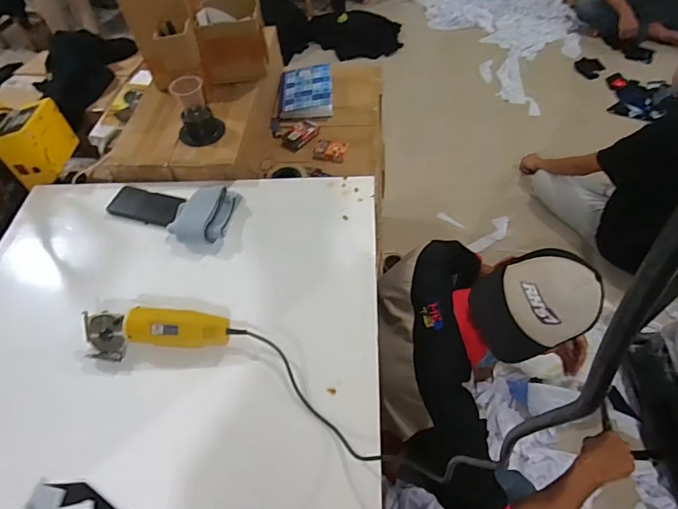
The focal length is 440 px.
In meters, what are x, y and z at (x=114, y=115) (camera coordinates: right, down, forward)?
(-0.612, -0.380, 1.207)

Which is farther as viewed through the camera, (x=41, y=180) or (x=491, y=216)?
(x=491, y=216)

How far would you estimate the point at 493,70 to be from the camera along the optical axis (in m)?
2.569

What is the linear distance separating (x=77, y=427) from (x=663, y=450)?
1576mm

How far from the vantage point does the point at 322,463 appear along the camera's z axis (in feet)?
2.127

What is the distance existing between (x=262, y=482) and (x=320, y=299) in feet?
1.020

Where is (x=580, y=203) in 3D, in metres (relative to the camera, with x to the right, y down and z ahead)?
(0.956, -0.203, 1.750)

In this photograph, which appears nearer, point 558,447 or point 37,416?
point 37,416

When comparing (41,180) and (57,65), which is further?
(57,65)

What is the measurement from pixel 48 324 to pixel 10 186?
0.487 metres

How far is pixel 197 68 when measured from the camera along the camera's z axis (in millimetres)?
1063

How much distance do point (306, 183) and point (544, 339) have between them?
1.856 feet

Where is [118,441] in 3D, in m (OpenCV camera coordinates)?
(-0.351, 0.297, 0.703)

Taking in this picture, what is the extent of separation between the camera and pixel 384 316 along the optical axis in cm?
91.6

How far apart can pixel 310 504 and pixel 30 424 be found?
47.6 centimetres

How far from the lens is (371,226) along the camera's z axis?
89.5 centimetres

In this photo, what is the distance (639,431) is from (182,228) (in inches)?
56.29

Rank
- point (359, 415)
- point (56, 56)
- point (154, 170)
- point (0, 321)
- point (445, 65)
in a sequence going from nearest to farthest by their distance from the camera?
point (359, 415)
point (0, 321)
point (154, 170)
point (56, 56)
point (445, 65)

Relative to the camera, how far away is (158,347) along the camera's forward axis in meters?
0.741

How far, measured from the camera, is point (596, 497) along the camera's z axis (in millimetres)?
1251

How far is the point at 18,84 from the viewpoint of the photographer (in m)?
1.342

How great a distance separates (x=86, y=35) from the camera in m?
1.302

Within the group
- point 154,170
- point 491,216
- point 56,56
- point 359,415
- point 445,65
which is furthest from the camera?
point 445,65
